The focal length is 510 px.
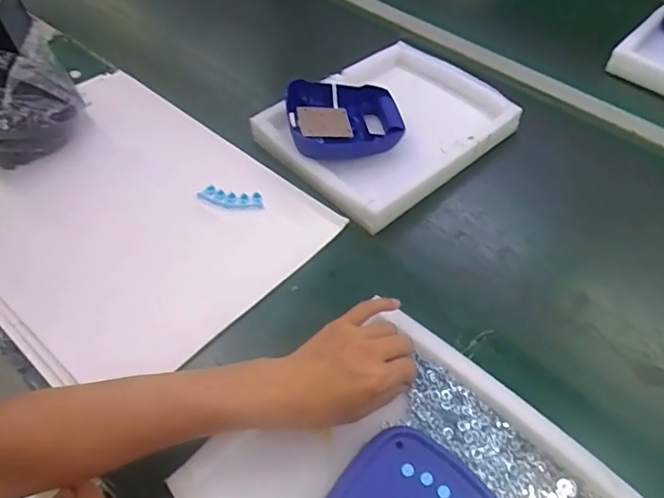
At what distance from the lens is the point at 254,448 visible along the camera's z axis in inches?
20.27

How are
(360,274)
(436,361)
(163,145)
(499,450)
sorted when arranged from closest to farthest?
(499,450) < (436,361) < (360,274) < (163,145)

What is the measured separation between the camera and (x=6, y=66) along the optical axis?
0.806 metres

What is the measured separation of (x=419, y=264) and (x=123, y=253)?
0.517m

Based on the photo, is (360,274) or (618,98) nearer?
(360,274)

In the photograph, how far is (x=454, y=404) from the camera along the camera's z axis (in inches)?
20.43

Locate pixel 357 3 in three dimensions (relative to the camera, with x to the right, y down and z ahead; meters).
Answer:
(0.066, -0.600, 1.246)

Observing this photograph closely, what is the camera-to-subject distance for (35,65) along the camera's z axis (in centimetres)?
79.0

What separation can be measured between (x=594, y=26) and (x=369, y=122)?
0.777 metres

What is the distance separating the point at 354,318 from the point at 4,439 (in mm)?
304

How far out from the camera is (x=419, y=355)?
1.782 feet

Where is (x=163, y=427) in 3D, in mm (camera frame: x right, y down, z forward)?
(-143, 154, 454)

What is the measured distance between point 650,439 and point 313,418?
0.369 meters

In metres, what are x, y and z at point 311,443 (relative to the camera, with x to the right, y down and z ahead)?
(-0.019, 0.196, 0.517)

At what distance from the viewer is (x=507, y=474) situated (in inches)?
18.88

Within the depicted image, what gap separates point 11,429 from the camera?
1.391 feet

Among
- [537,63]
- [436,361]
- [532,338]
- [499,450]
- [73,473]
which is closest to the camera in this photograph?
[73,473]

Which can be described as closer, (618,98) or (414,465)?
(414,465)

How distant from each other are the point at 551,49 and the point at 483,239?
0.803m

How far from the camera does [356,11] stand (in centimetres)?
130.1

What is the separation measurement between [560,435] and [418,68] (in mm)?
651

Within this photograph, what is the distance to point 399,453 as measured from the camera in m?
0.466
